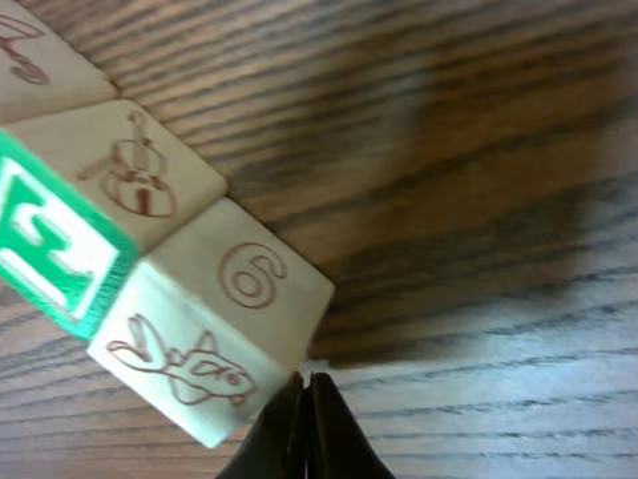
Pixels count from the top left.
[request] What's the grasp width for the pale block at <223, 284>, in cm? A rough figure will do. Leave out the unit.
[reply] 3
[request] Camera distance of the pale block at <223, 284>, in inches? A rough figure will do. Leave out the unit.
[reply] 3
